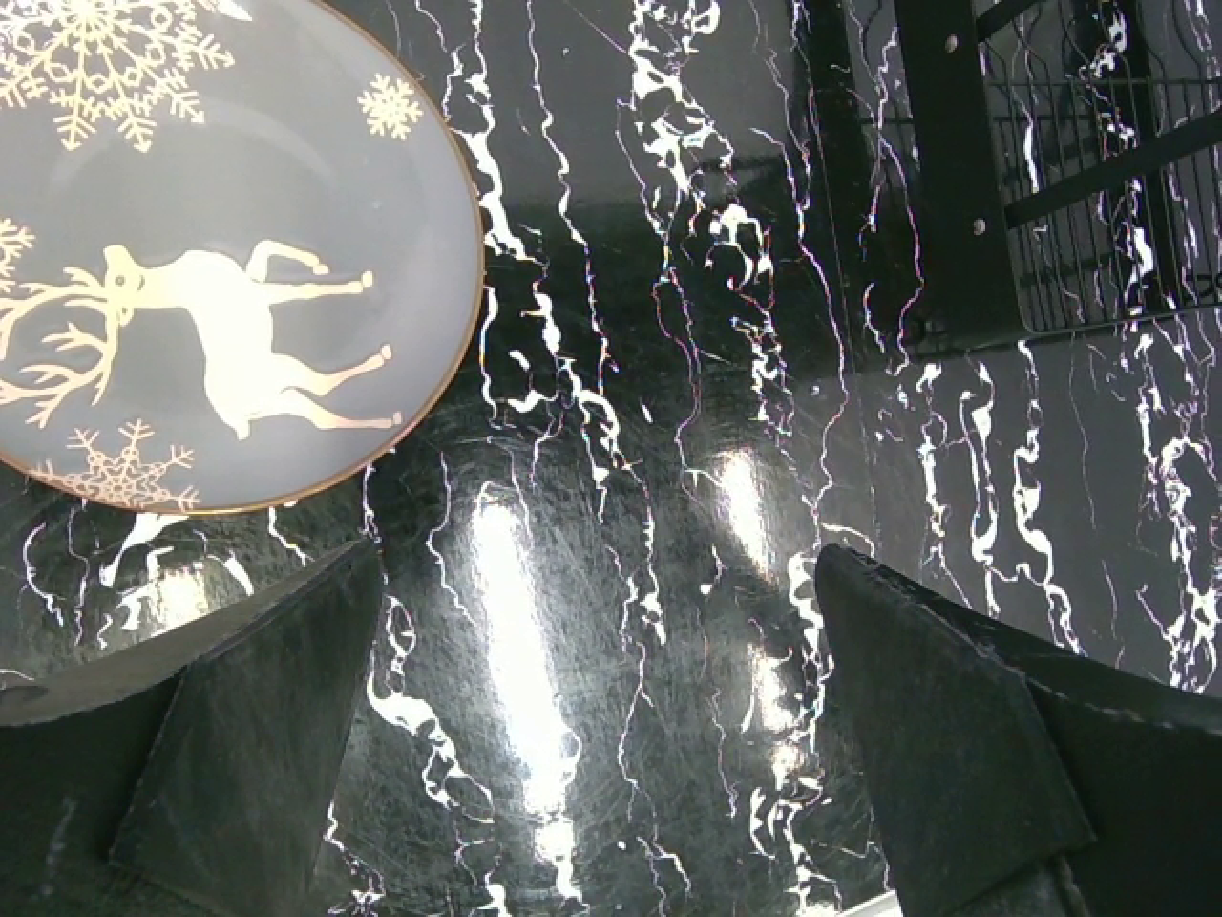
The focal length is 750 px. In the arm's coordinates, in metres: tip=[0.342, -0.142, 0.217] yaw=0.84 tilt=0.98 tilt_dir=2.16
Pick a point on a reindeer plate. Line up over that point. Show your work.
Reindeer plate: at (239, 218)
Where the gripper would land: (449, 532)
Gap right in the picture ≈ -0.091 m
Gap up in the picture ≈ 0.127 m
Picture right, in the arm's axes = (cos(yaw), sin(yaw)) = (cos(0.84), sin(0.84)) = (0.667, 0.745)
Picture up, in the arm's axes = (-sin(yaw), cos(yaw)) = (-0.745, 0.667)
Move = gap right × picture right + gap up × picture up = -0.091 × (0.667, 0.745) + 0.127 × (-0.745, 0.667) = (-0.155, 0.017) m
New position = tip + move = (0.342, -0.142) + (-0.155, 0.017) = (0.187, -0.125) m
Distance to move = √((-0.155)² + 0.017²) = 0.156 m
Lined up to begin with (within 0.02 m)? 0.156 ≥ 0.02, so no
